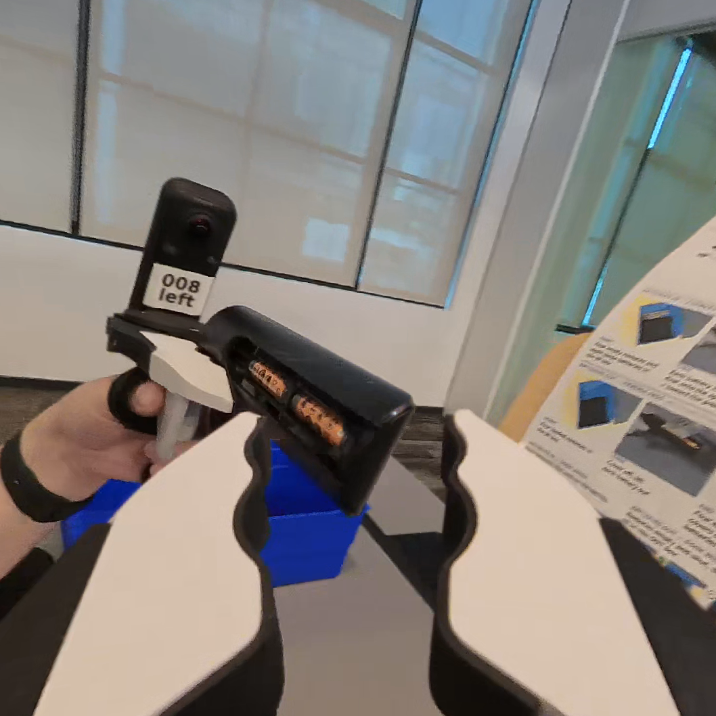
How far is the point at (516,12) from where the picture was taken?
3499 millimeters
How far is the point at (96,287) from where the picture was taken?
2792 millimeters
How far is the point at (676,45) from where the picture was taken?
4084 millimeters
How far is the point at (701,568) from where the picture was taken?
396 millimeters
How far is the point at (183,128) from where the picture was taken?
2866 millimeters
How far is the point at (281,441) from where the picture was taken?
208 millimeters
